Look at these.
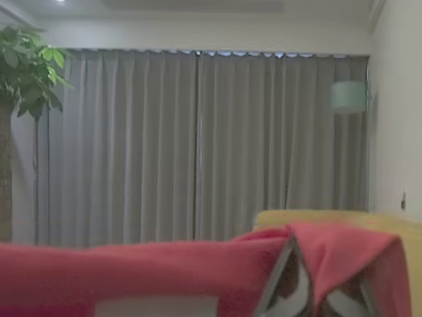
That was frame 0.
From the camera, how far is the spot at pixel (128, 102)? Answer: Approximately 4.2 metres.
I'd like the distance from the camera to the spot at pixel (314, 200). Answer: Approximately 3.7 metres.
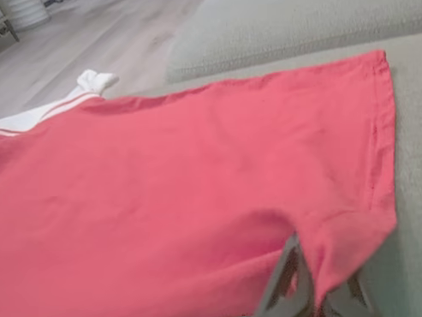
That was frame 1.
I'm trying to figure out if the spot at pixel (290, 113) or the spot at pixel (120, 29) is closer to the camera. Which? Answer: The spot at pixel (290, 113).
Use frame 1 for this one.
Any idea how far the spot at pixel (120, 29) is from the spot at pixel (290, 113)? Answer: Approximately 2.5 metres.
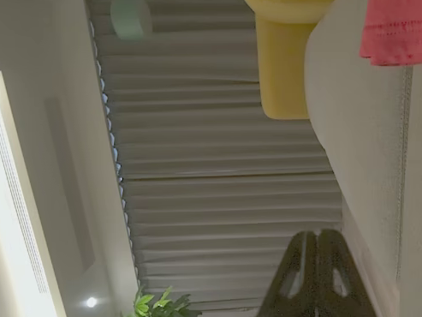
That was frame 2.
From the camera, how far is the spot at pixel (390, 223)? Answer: Approximately 0.6 metres.
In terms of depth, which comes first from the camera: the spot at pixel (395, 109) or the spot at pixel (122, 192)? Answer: The spot at pixel (395, 109).
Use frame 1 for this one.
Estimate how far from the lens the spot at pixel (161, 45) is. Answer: Approximately 2.1 metres.
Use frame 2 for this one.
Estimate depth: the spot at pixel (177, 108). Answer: Approximately 4.0 metres.
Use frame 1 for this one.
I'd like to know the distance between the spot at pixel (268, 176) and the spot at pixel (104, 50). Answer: Approximately 2.2 metres.
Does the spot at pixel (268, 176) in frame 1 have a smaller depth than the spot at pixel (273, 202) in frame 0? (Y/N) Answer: Y.
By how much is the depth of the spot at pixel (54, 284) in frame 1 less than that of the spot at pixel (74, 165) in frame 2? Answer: 3.8 metres.
